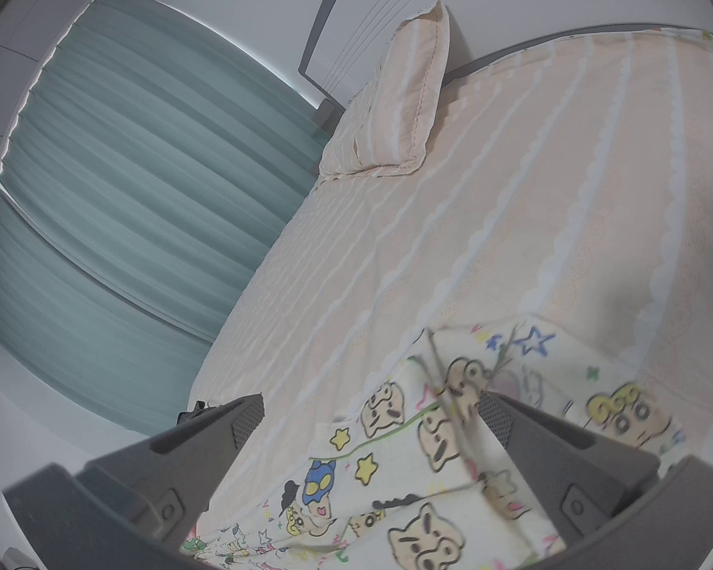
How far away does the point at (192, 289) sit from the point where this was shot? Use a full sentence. Measured from the camera, the point at (192, 289) is 1.377 m away.
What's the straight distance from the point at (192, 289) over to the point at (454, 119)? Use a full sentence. distance from the point at (192, 289) to the point at (454, 119) is roughly 1.692 m
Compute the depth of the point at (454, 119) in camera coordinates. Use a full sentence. The distance between the lens and the point at (454, 119) is 0.358 m.
